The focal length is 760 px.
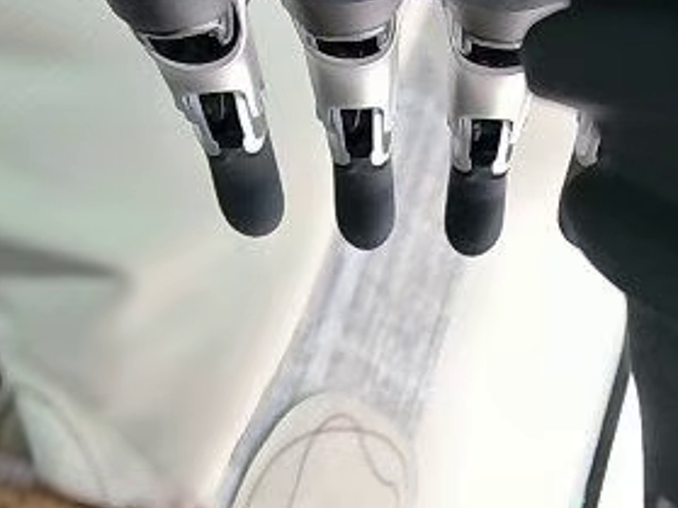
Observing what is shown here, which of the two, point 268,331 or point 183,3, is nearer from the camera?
point 183,3

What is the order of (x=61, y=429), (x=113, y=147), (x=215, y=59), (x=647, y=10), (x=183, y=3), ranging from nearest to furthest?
(x=647, y=10) → (x=183, y=3) → (x=215, y=59) → (x=113, y=147) → (x=61, y=429)

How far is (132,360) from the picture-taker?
1.428 feet

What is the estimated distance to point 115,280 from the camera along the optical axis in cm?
38.6

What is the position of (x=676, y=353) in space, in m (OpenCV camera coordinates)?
(0.027, 0.008, 0.058)

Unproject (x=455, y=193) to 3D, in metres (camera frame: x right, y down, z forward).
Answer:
(0.025, -0.013, 0.166)

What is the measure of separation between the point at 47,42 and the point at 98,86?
0.024 metres

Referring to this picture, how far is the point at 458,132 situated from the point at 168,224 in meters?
0.245

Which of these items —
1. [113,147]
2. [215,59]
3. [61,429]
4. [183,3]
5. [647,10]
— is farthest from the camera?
[61,429]

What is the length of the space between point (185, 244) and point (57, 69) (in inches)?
3.80

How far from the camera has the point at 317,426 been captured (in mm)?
1044

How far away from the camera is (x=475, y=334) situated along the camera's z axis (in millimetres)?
1407

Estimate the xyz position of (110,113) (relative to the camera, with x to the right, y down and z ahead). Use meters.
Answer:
(-0.093, -0.056, 0.342)

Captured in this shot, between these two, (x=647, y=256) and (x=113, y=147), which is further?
(x=113, y=147)

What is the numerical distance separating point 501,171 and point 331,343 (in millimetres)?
914

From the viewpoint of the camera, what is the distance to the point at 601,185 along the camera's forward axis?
0.207ft

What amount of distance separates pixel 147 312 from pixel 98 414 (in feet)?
0.357

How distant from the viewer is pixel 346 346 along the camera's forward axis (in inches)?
42.81

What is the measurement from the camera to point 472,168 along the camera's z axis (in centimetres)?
15.9

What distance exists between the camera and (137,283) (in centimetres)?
38.9

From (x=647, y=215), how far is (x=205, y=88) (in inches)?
3.89

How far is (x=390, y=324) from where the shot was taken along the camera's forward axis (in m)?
1.177

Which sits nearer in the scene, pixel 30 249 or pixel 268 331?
pixel 30 249
